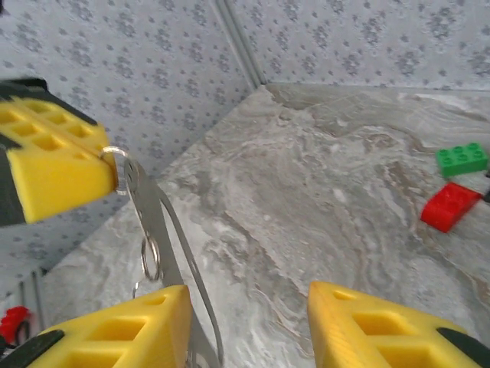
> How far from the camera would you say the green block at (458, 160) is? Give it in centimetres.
36.6 centimetres.
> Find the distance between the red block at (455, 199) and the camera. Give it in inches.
13.0 inches.
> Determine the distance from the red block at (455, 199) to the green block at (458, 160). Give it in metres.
0.065 metres.
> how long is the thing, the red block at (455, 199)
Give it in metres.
0.058 metres.
